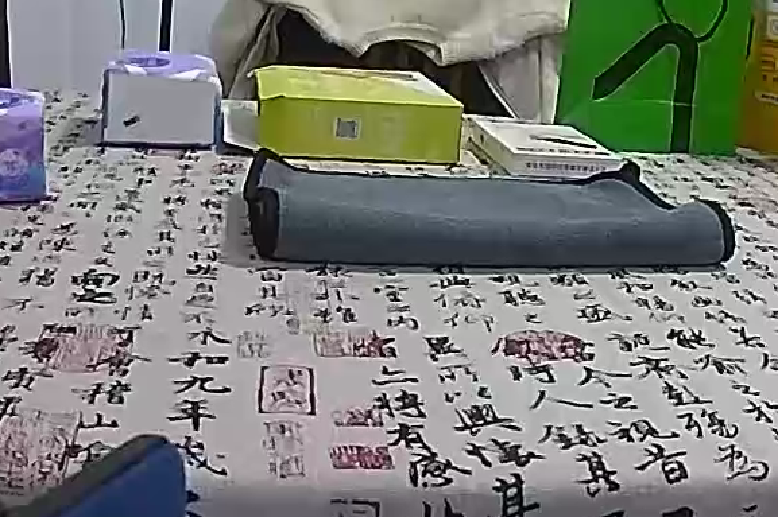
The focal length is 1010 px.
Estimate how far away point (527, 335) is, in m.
0.481
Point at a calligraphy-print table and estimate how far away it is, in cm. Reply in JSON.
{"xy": [515, 377], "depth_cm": 43.2}
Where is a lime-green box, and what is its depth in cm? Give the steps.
Position in the image: (360, 115)
Edges: (256, 110), (462, 120)
Span in the image = sqrt((462 - 256)^2 + (120 - 110)^2) = 206 px
Real span: about 17.0 cm
Distance from the camera = focal length * real span / span in the image = 1010 * 17.0 / 206 = 83.3 cm
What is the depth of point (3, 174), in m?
0.579
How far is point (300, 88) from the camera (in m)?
0.825
